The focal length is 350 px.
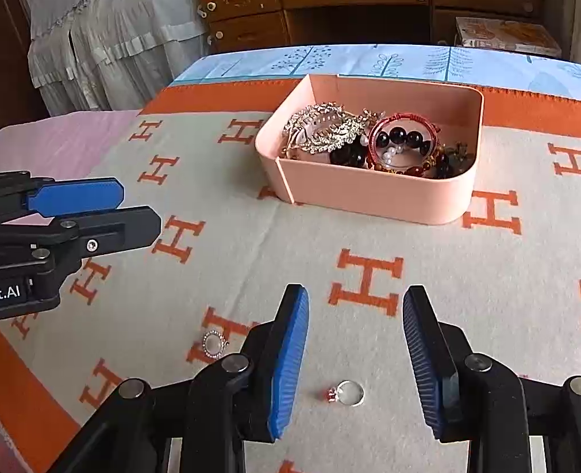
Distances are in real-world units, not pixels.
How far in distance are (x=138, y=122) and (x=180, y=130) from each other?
11.9 centimetres

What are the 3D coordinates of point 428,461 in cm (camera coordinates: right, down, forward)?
(6.9, 12.6, 15.4)

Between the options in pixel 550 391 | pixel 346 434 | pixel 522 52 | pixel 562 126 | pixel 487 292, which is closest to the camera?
pixel 550 391

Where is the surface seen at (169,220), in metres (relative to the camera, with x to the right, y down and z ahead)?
(-0.118, -0.014, 0.328)

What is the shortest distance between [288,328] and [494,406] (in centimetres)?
5.8

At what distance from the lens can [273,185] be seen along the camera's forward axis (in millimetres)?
293

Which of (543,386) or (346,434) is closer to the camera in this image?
(543,386)

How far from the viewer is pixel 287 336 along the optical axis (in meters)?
0.094

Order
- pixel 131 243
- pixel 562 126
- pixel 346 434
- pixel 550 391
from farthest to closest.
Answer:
1. pixel 562 126
2. pixel 346 434
3. pixel 131 243
4. pixel 550 391

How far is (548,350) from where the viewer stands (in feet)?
0.541

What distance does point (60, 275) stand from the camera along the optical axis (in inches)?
4.16

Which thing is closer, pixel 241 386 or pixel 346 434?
pixel 241 386

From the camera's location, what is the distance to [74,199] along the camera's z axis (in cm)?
17.5

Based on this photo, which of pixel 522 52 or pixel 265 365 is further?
pixel 522 52

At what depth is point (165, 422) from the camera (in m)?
0.071

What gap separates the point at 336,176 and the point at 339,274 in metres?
0.070

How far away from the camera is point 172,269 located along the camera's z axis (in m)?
0.290

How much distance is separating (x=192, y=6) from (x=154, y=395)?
59.27 inches

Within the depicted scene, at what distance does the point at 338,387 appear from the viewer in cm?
19.6

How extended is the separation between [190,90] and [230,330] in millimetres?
407

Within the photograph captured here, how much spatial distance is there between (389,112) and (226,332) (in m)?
0.253

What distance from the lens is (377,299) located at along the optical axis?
0.224 metres

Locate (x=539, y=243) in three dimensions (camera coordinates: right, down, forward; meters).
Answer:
(0.178, 0.008, 0.207)
